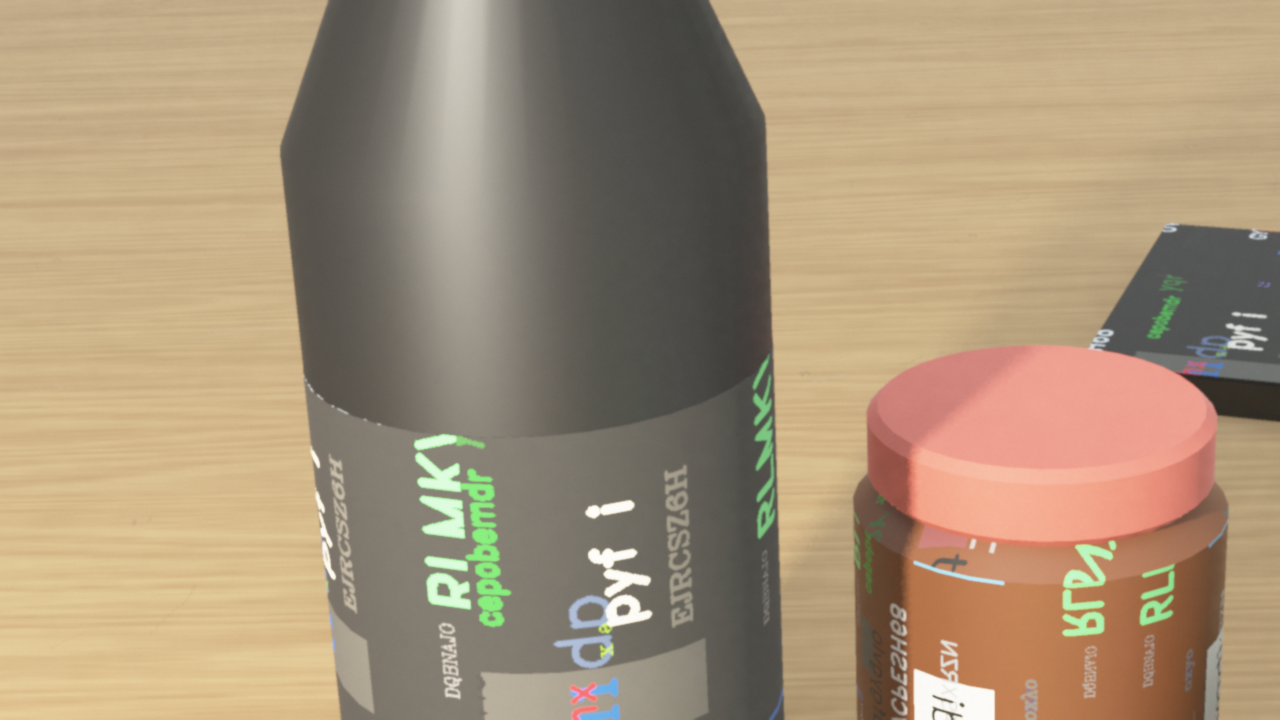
- foreground pick, the jar at 1039,541 vs pixel 515,641: pixel 515,641
- camera range to pixel 689,364: 343 millimeters
- camera range to pixel 892,542: 421 millimeters
